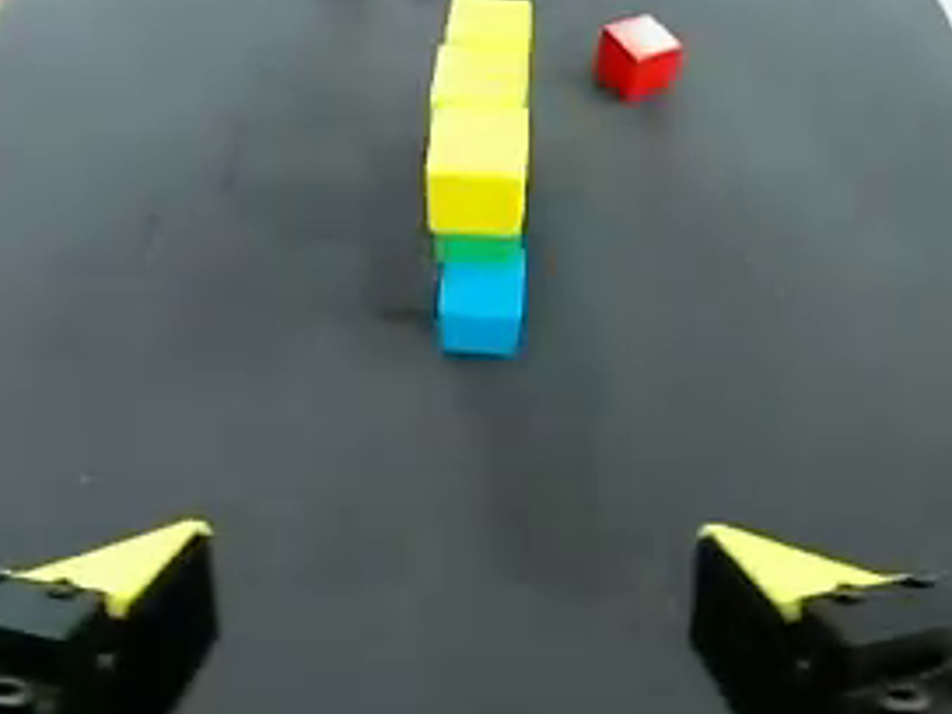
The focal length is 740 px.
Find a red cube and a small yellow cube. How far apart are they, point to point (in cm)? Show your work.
Red cube: pixel (638, 57), depth ≈ 35.0 cm
Small yellow cube: pixel (467, 75), depth ≈ 25.0 cm
Difference in the image plane ≈ 9.6 cm
Depth difference = 35.0 - 25.0 = 10.0 cm
Straight-line distance = √(difference in the image plane² + depth difference²) = √(9.6² + 10.0²) = 13.9 cm
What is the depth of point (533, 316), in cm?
30.2
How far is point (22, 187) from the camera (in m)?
0.34
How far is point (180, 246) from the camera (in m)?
0.32
